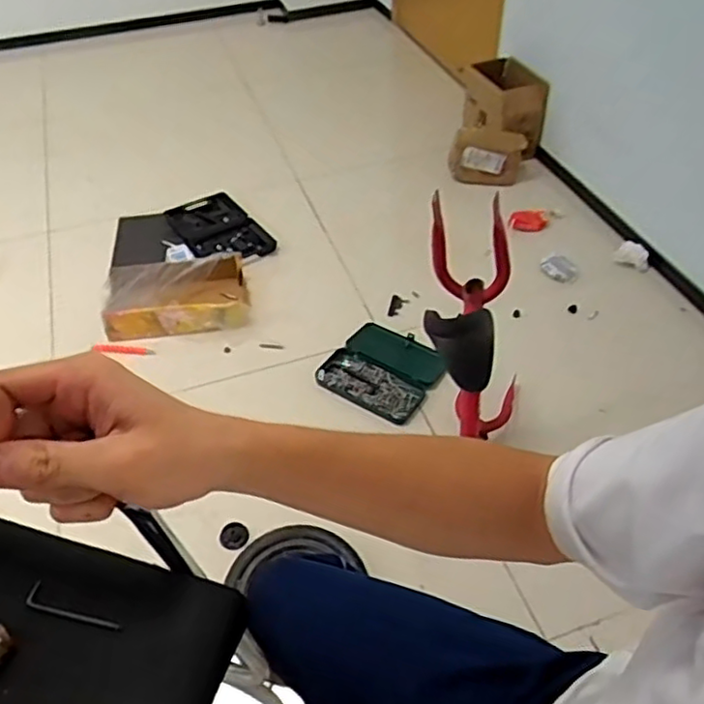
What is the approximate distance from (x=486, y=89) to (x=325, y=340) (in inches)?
38.66

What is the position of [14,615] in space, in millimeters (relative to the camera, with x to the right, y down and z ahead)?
(-375, 293, 736)

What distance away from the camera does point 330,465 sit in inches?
14.51

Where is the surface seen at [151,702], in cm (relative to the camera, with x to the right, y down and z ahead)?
(-20.1, 35.1, 66.3)

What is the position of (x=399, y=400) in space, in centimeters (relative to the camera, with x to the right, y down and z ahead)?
(10.8, 11.0, 149.0)

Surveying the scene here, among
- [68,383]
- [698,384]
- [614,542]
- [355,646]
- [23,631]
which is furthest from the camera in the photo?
[698,384]

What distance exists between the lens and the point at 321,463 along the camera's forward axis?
366 millimetres

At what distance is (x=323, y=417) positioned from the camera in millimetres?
1416

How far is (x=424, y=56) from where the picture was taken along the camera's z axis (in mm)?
2435

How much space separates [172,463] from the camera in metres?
0.305

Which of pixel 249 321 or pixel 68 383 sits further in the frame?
pixel 249 321

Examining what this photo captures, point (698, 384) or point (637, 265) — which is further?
point (637, 265)

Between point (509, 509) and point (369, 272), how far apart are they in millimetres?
1818

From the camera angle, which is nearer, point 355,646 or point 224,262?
point 355,646

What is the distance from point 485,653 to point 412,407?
889mm

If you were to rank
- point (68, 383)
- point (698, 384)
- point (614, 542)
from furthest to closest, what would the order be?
1. point (698, 384)
2. point (614, 542)
3. point (68, 383)

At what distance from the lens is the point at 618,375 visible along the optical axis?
149.1 centimetres

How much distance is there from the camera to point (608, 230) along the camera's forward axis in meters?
1.816

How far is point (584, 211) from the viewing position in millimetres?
1883

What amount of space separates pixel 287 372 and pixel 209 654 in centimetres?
88.4

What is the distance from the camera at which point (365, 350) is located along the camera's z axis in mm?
1577

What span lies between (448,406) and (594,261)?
0.639 metres

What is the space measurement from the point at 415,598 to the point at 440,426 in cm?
82.9
